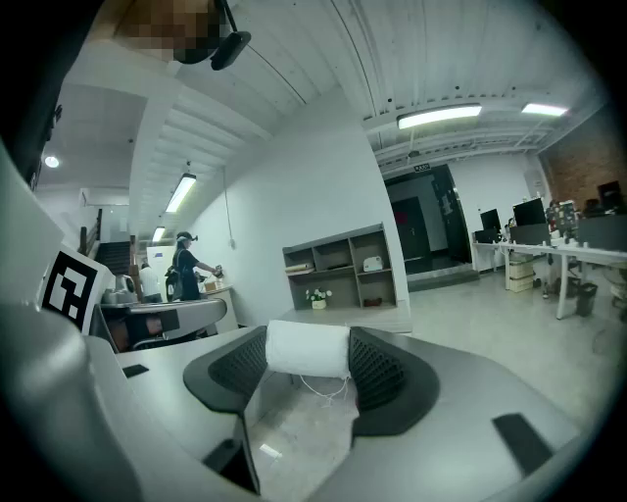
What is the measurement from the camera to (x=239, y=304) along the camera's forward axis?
1893 millimetres

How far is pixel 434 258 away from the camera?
3203 millimetres

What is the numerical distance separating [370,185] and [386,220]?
291 millimetres

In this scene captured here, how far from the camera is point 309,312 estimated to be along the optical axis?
119.8 cm

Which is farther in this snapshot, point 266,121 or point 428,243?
point 428,243

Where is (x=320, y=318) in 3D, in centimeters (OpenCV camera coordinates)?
(5.9, 46.8, 102.5)

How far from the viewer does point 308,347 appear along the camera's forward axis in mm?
90

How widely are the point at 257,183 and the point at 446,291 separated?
3.515 m

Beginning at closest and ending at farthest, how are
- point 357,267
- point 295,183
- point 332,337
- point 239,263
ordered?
point 332,337 < point 357,267 < point 295,183 < point 239,263

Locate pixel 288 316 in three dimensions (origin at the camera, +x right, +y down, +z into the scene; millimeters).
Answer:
(-204, 525, 1183)

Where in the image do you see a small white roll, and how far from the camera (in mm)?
[307,348], 90 mm

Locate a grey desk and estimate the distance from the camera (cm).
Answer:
(345,316), 97.4 cm

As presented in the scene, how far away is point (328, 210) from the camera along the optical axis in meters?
1.198

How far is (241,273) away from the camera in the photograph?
1804 millimetres

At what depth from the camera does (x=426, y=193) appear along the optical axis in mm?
3142

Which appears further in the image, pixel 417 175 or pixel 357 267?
pixel 417 175

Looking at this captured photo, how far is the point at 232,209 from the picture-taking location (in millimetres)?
1808

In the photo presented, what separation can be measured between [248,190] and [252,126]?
730 millimetres

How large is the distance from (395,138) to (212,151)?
9.266ft
